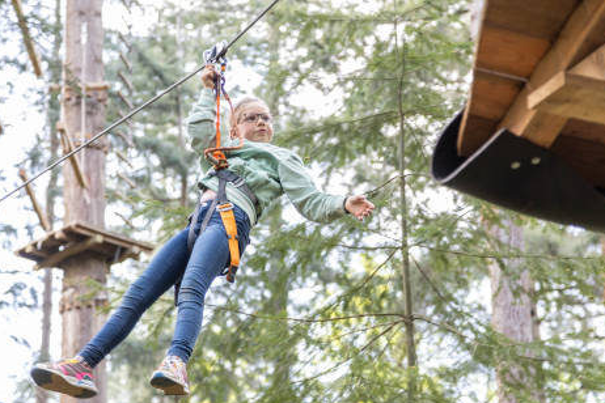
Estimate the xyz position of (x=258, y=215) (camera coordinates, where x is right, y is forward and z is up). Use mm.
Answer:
(-209, 4860, -65)

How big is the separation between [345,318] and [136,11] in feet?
50.9

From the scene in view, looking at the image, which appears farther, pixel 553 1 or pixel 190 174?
pixel 190 174

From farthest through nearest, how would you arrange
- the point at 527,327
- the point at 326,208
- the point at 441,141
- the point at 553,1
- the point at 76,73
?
the point at 76,73
the point at 527,327
the point at 326,208
the point at 441,141
the point at 553,1

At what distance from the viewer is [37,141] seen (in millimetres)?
19914

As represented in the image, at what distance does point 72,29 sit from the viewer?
1243cm

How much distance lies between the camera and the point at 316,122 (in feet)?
27.0

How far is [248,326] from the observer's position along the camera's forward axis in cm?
804

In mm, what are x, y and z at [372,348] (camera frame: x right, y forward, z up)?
(517, 7540, -1087)

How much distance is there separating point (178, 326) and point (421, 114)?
3.99 m

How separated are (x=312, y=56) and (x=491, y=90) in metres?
5.05

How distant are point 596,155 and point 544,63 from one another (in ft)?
1.88

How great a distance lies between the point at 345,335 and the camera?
737 centimetres

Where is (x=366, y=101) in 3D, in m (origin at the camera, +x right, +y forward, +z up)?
(0.52, 8.30, 0.82)

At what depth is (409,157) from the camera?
8158 millimetres

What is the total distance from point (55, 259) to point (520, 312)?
4847 millimetres

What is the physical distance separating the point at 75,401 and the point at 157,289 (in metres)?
6.69

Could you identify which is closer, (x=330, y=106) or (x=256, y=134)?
(x=256, y=134)

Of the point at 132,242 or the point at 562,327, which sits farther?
the point at 562,327

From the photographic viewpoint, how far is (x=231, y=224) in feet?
15.1

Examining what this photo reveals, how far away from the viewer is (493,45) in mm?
2865

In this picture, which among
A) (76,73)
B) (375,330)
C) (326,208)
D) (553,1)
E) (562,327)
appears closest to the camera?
(553,1)

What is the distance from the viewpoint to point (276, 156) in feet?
15.8
